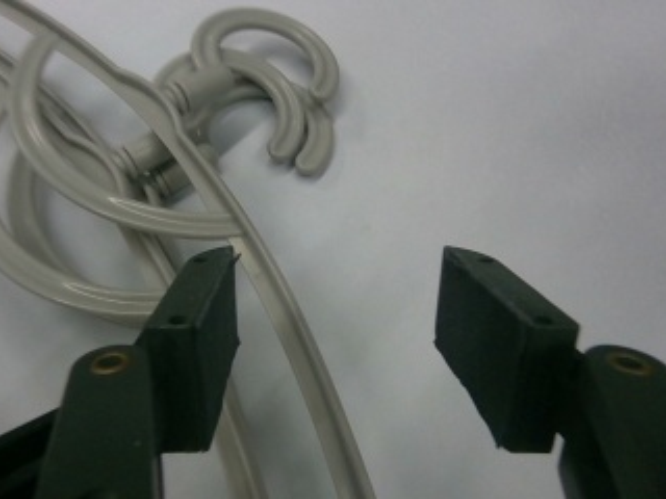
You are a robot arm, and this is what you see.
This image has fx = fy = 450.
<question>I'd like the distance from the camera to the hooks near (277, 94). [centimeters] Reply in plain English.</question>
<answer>It's 19.8 cm away.</answer>
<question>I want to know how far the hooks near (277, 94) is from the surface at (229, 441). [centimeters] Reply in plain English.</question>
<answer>I'd say 14.2 cm.</answer>
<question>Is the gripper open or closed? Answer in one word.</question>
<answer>Open</answer>
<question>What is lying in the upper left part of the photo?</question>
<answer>It is a group of grey plastic hangers with curved hooks.</answer>
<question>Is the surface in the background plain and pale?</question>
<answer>Yes, the background surface is plain and pale.</answer>
